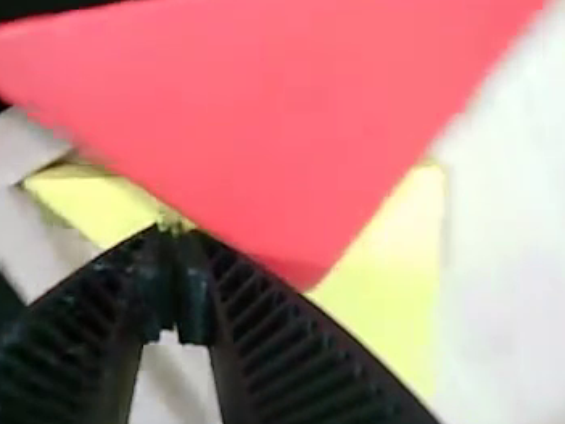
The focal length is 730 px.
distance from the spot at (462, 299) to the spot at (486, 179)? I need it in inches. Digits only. 1
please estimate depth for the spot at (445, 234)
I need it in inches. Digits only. 5
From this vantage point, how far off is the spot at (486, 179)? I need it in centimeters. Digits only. 13
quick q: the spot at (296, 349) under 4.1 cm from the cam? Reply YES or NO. NO
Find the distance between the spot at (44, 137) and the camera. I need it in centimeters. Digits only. 12
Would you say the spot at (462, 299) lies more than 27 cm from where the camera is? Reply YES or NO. NO
